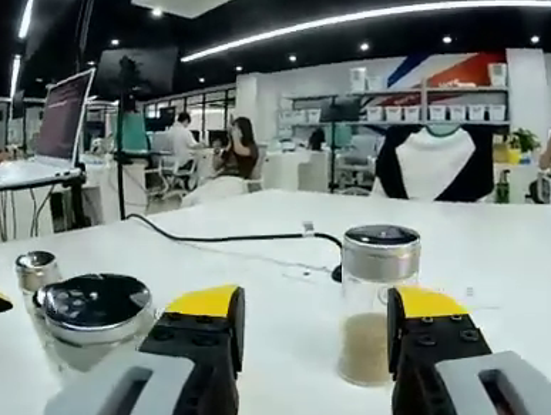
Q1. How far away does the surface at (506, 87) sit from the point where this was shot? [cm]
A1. 321.0

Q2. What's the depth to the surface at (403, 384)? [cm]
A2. 6.7

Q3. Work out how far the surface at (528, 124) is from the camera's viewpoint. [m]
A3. 3.096

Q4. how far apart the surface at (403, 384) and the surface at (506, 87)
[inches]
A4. 192.8

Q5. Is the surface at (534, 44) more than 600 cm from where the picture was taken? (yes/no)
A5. no

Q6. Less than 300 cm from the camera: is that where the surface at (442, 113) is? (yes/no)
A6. no

